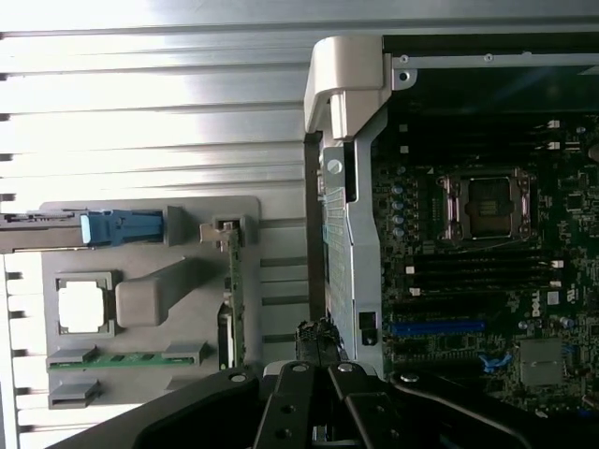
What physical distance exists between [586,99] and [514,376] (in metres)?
0.27

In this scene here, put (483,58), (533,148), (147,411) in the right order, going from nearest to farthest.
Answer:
1. (147,411)
2. (483,58)
3. (533,148)

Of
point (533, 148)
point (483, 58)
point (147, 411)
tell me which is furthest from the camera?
point (533, 148)

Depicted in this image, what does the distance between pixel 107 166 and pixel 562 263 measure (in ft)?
1.51

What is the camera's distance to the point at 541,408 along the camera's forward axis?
37.7cm

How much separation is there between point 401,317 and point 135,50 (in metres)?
0.38

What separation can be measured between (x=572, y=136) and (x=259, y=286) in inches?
13.81

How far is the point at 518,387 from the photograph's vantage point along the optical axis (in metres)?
0.37

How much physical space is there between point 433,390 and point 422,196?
285mm

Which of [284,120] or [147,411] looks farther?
[284,120]

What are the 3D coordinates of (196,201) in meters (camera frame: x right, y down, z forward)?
(-0.104, -0.028, 0.372)

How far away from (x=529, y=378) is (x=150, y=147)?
45.1 centimetres

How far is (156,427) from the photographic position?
0.260 ft

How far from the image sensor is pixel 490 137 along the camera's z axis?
0.36 metres

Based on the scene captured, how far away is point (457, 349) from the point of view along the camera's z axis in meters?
0.37

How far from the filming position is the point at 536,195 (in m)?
0.37

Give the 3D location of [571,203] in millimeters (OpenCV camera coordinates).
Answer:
(276, -26, 369)

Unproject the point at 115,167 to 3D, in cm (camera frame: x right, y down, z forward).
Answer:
(-18.6, -6.2, 37.3)

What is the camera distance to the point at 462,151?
0.36m

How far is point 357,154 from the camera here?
22.6cm

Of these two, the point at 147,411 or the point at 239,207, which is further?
the point at 239,207

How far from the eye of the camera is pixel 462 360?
14.58 inches

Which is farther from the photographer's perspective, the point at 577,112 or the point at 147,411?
the point at 577,112
